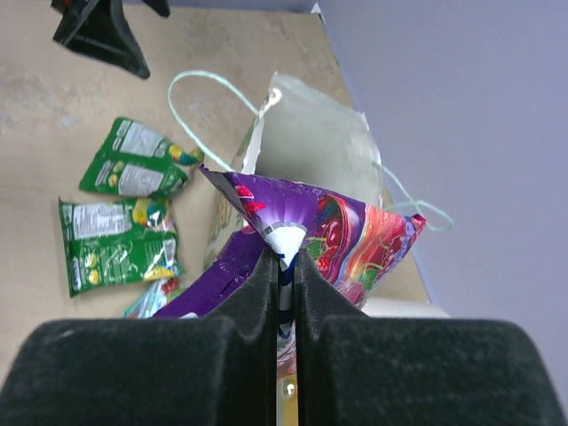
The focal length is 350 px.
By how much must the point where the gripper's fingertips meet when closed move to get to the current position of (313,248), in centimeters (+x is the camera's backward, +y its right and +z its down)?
(-0.4, 1.2, -0.2)

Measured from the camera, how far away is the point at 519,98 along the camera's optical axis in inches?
19.62

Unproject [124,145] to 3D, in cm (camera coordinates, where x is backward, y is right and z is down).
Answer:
(-54.0, -25.7, -11.3)

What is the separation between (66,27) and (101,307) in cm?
35.3

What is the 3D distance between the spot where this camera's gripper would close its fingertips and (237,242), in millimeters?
29

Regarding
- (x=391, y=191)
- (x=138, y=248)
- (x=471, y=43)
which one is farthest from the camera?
(x=391, y=191)

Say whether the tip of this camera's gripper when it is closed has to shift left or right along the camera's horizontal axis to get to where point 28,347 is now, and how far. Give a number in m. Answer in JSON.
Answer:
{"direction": "left", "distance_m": 0.024}

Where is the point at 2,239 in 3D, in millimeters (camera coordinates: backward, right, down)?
(-464, -388, 29)

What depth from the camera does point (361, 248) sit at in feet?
0.582

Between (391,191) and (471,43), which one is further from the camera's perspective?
(391,191)

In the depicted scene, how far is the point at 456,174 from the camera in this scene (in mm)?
610

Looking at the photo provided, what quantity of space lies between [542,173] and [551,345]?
26.3cm

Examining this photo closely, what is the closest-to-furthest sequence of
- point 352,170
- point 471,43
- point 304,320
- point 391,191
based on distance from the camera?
point 304,320, point 352,170, point 471,43, point 391,191

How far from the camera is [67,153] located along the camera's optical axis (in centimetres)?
52.6

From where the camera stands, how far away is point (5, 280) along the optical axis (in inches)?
17.81

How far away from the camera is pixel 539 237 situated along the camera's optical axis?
513 millimetres

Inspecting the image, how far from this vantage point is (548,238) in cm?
50.1

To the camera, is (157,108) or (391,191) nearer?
(157,108)

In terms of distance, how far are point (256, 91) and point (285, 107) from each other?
0.962ft

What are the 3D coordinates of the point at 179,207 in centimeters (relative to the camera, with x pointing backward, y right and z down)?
(-56.6, -17.9, -1.7)

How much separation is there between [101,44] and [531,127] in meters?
0.549

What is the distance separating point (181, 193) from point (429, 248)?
0.483m

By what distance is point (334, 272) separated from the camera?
170 mm

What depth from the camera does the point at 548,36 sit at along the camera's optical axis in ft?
1.495

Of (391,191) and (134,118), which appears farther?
(391,191)

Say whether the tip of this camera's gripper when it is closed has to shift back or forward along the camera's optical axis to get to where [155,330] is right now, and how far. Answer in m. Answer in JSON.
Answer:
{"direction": "back", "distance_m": 0.116}

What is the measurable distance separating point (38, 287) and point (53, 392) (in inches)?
21.38
